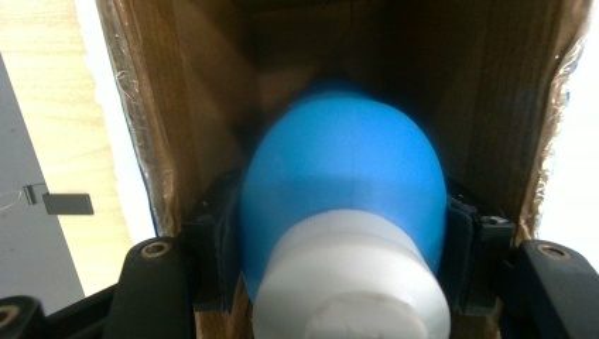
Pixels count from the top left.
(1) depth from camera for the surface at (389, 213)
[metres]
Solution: 0.071 metres
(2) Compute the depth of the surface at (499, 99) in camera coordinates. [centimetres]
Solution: 8.5 centimetres
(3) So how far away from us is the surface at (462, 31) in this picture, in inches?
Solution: 4.1 inches
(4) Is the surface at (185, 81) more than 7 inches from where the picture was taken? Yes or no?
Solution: No
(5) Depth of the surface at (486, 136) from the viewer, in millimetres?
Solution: 92 millimetres
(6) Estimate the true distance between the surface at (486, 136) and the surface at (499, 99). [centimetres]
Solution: 1.2 centimetres
